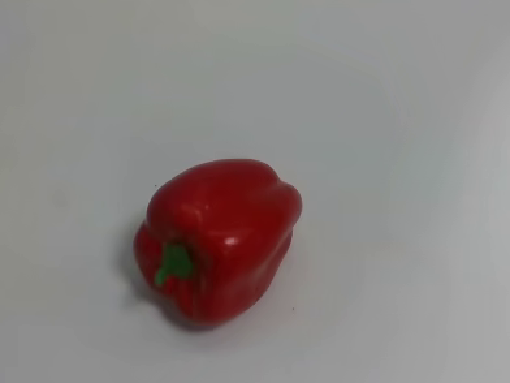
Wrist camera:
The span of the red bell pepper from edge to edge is 7.7 cm.
